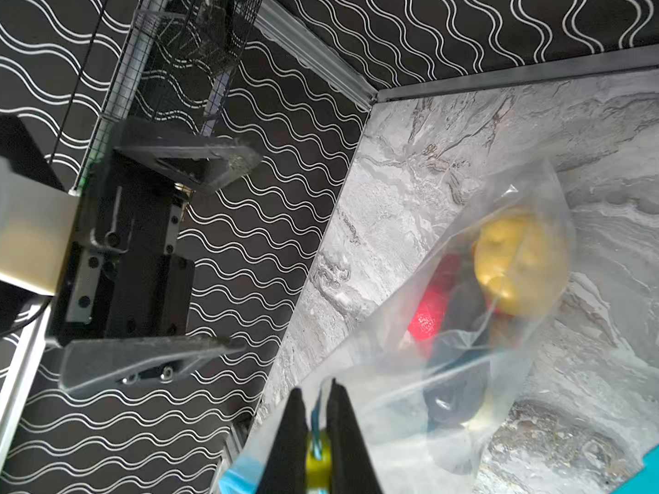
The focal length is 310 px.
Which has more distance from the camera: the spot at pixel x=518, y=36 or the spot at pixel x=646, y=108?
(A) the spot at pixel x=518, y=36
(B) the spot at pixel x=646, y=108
A
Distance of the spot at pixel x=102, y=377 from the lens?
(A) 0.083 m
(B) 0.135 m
B
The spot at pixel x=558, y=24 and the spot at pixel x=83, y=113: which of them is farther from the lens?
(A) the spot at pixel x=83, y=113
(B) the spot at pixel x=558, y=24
A
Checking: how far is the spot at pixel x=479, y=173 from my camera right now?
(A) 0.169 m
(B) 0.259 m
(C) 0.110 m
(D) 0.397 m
D
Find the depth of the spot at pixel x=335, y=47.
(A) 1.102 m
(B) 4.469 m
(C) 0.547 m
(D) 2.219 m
C
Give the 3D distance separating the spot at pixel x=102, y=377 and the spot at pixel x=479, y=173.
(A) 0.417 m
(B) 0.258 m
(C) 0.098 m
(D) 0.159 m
A
